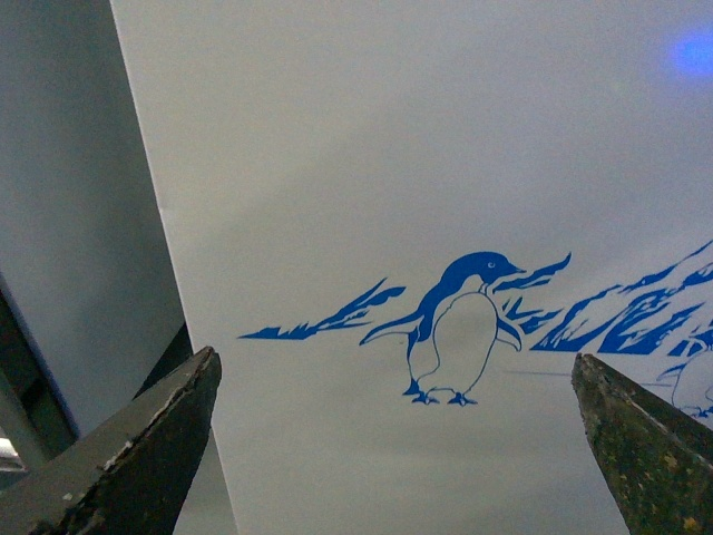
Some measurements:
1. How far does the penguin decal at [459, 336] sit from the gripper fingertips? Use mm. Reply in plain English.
My estimate: 188 mm.
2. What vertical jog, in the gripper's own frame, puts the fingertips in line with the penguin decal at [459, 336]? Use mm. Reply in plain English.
Go 105 mm down.
